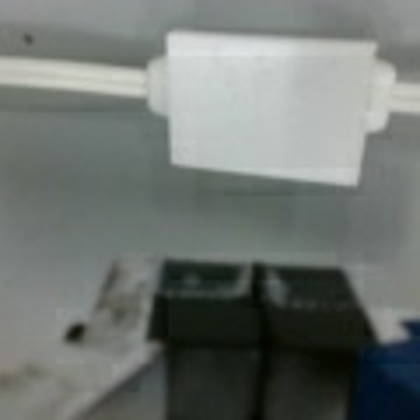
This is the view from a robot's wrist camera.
Operator: Roughly how long would you say the white inline box at [264, 110] is in centimetres?
Robot: 5.8 cm
Operator: distance camera the white inline box at [264, 110]
Use centimetres.
Robot: 11.5 cm
Operator: Looking at the picture, what's the actual width of the white inline box at [264, 110] in centimetres?
Robot: 3.0 cm
